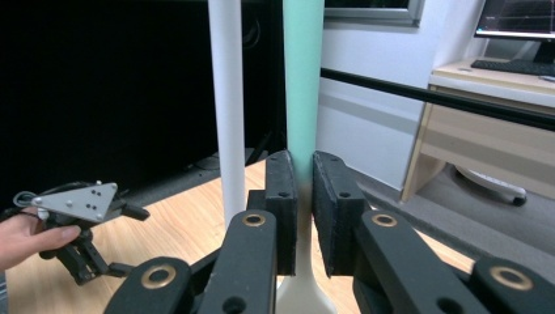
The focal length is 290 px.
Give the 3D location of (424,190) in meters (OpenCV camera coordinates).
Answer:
(0.895, 0.204, 1.716)

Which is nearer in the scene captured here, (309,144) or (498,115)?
(309,144)

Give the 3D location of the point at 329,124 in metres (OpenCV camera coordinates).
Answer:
(0.341, -0.207, 1.859)

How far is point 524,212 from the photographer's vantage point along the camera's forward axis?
1.532 meters

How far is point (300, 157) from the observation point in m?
0.097

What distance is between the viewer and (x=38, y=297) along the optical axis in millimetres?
410

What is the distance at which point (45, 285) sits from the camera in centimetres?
42.8

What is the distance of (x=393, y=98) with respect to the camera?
1.474m

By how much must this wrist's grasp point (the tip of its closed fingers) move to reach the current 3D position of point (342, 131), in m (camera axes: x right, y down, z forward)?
(0.403, -0.166, 1.685)

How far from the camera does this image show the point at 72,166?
1314 mm

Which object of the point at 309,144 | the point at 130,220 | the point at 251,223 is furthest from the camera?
the point at 130,220

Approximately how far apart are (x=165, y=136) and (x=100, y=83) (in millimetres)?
426

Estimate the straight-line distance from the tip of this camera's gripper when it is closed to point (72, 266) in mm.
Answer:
383

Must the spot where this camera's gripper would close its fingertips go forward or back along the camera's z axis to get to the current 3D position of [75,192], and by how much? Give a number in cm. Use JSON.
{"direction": "forward", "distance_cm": 23.0}

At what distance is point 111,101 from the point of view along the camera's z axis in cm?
132.4

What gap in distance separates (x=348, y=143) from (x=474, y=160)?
67.7cm

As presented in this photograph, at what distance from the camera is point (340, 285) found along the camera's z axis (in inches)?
17.30

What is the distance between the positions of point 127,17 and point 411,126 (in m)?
1.431

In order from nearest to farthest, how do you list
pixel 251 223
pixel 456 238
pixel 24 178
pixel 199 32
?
pixel 251 223 < pixel 24 178 < pixel 456 238 < pixel 199 32

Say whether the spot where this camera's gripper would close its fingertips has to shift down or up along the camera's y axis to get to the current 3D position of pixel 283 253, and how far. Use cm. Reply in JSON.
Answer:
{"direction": "down", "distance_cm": 2.1}

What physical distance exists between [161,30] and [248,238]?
1530 millimetres

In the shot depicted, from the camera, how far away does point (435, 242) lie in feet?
1.718

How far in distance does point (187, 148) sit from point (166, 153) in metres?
0.131

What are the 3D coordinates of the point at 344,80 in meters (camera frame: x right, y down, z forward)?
(0.306, -0.343, 1.279)

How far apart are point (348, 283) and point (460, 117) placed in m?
1.162

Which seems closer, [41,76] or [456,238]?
[41,76]

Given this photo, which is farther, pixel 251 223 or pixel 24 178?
pixel 24 178
